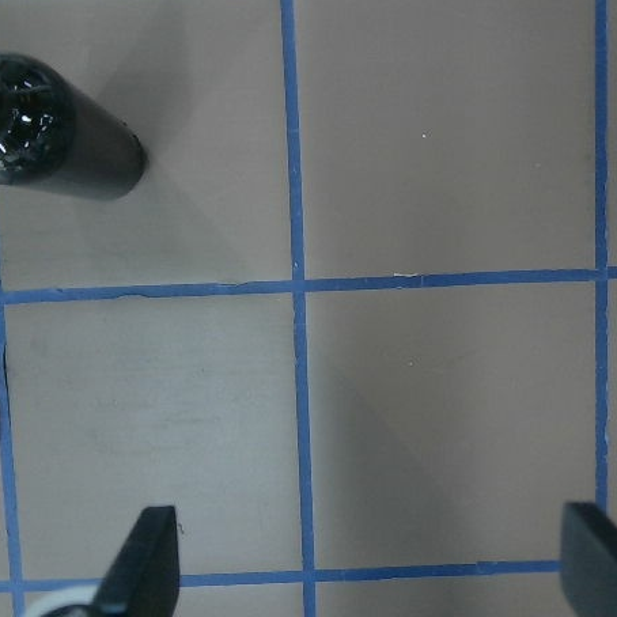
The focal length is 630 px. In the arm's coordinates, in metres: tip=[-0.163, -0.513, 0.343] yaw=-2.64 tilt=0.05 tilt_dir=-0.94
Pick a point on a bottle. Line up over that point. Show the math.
Bottle: at (18, 124)
Spot straight below the gripper: (335, 341)
Offset right in the image ≈ -0.164 m
Offset up in the image ≈ 0.136 m
Image right, in the arm's axes = (cos(yaw), sin(yaw)) = (cos(-2.64), sin(-2.64)) = (-0.877, -0.481)
Image up, in the arm's axes = (-sin(yaw), cos(yaw)) = (0.481, -0.877)
Move = offset right * image right + offset up * image up = -0.164 * (-0.877, -0.481) + 0.136 * (0.481, -0.877) = (0.209, -0.040) m
New position = tip + move = (-0.163, -0.513) + (0.209, -0.040) = (0.046, -0.553) m
Distance to move = sqrt(0.209^2 + (-0.040)^2) = 0.213 m
Lined up already (within 0.02 m)? 0.213 >= 0.02, so no
